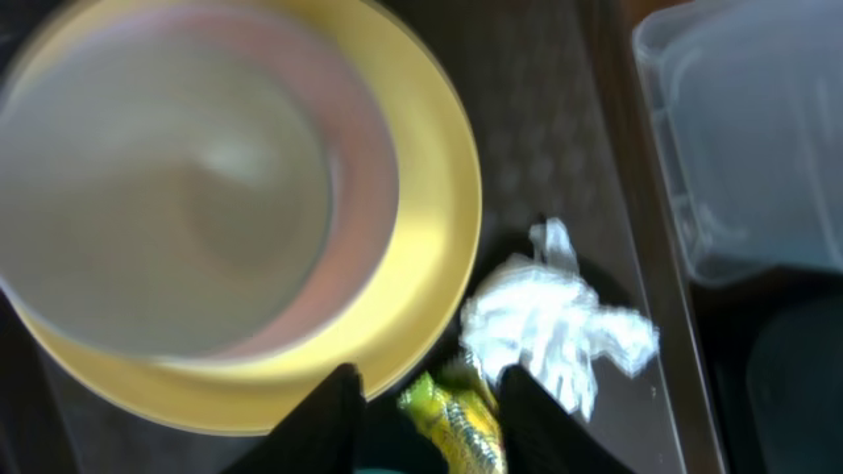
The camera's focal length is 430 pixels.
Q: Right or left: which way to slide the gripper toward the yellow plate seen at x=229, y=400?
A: left
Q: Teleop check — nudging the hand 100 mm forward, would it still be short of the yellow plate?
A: no
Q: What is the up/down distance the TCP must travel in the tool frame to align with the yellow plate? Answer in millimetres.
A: down 67 mm
